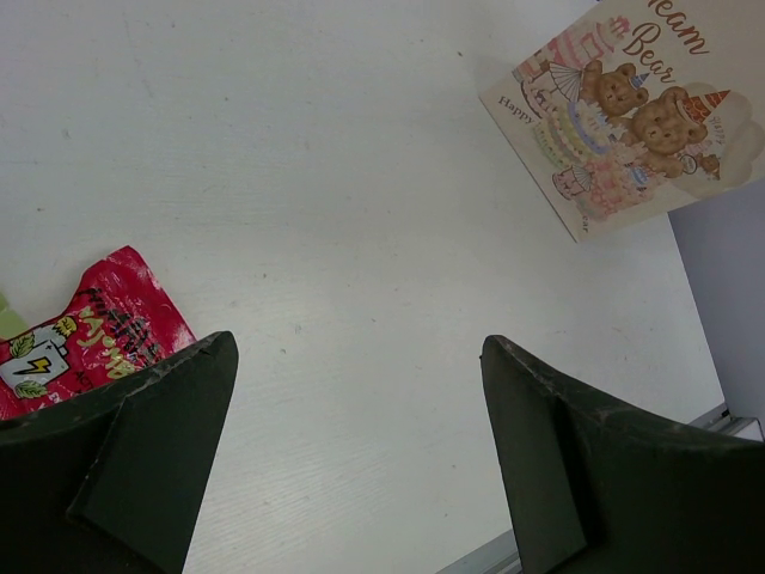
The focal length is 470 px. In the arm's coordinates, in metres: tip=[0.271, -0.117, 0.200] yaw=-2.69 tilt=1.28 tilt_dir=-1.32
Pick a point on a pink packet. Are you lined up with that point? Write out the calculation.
Pink packet: pixel (84, 341)
Going straight down, the gripper lands at: (204, 396)
Error right in the picture ≈ -0.072 m
Error up in the picture ≈ 0.023 m
Picture right, in the arm's axes = (cos(yaw), sin(yaw)) = (cos(-2.69), sin(-2.69)) = (-0.900, -0.436)
Picture up, in the arm's axes = (-sin(yaw), cos(yaw)) = (0.436, -0.900)
Move = error right · picture right + error up · picture up = -0.072 · (-0.900, -0.436) + 0.023 · (0.436, -0.900) = (0.075, 0.011) m
Target = tip + move = (0.271, -0.117) + (0.075, 0.011) = (0.346, -0.106) m
Length of the move = √(0.075² + 0.011²) = 0.076 m
Lined up (within 0.02 m)? 0.076 ≥ 0.02, so no
